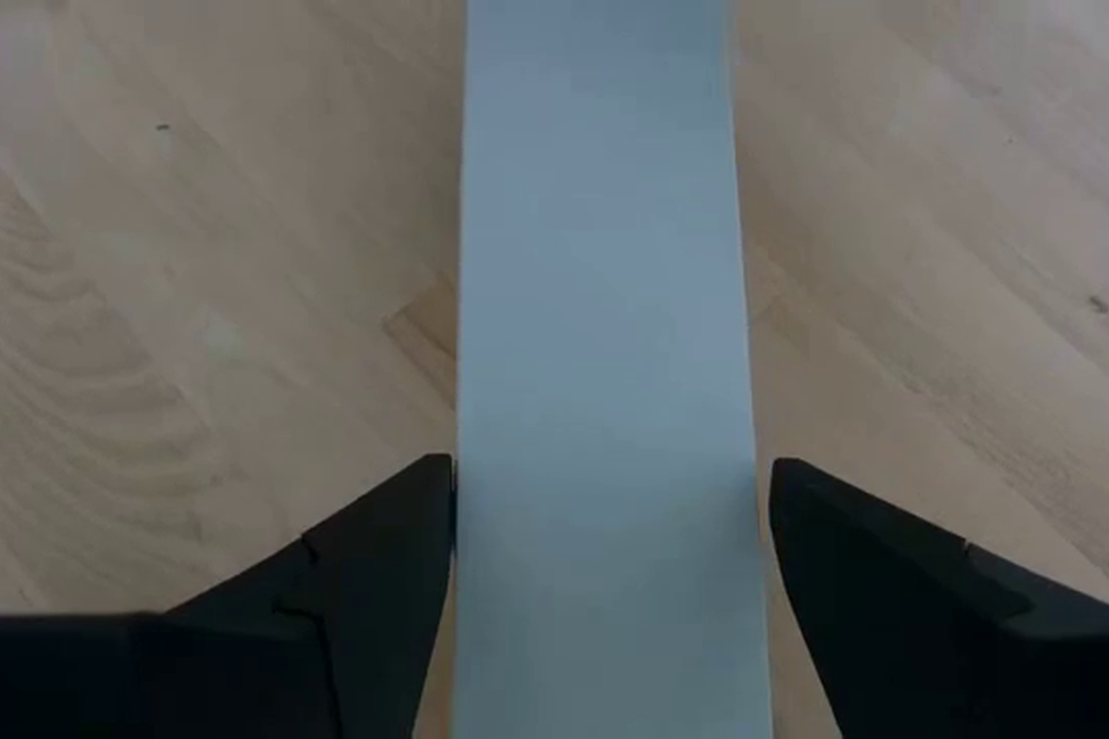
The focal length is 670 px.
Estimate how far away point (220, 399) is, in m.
0.150
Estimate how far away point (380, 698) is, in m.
0.074
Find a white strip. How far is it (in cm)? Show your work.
Location: (613, 625)
Edges: (461, 369), (746, 369)
Span in the image = 746 − 461 = 285 px
Actual span ≈ 4.7 cm
Depth = focal length × actual span ÷ span in the image = 670 × 4.7 ÷ 285 = 11.0 cm
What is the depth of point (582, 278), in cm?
11.3
